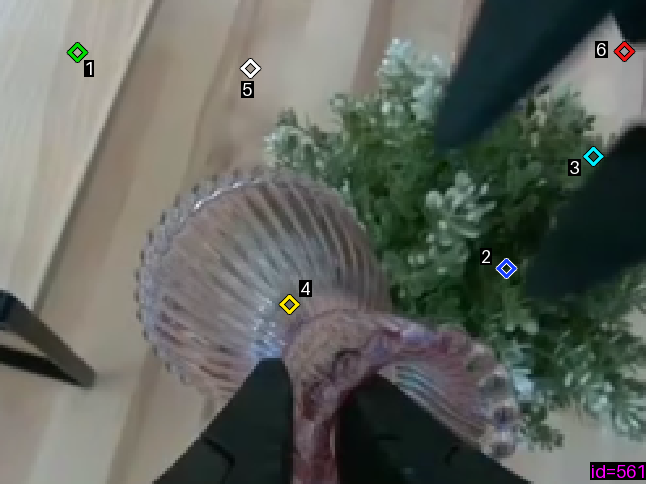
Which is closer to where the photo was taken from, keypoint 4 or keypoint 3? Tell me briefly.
It's keypoint 4.
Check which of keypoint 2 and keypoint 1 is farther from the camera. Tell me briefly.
Keypoint 1 is the more distant one.
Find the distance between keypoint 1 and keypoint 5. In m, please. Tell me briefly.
The distance is about 0.198 metres.
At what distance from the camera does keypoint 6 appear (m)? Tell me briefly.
About 0.537 metres.
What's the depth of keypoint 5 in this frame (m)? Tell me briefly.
0.469 metres, roughly.
